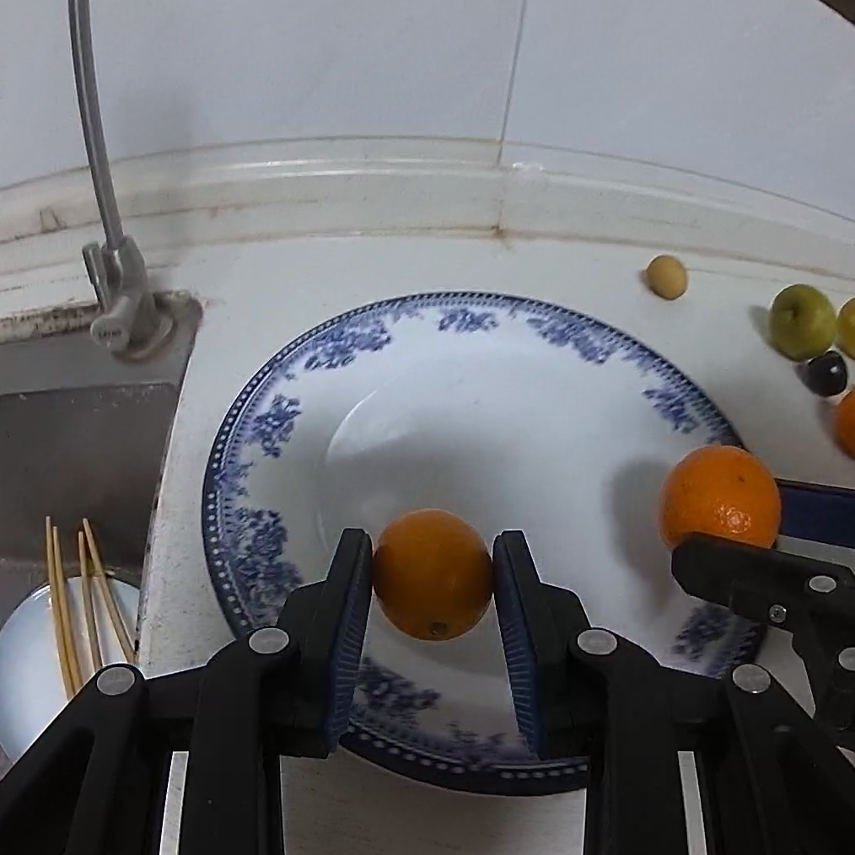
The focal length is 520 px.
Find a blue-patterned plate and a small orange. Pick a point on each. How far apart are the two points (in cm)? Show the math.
Blue-patterned plate: at (353, 362), depth ~ 22.0 cm
Small orange: at (432, 572), depth ~ 11.2 cm
Difference across the image ~ 6.6 cm
Depth difference = 22.0 - 11.2 = 10.8 cm
Total distance = sqrt(difference across the image**2 + depth difference**2) = sqrt(6.6**2 + 10.8**2) = 12.7 cm
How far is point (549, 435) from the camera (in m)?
0.209
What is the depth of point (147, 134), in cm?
25.0
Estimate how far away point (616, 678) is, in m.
0.068
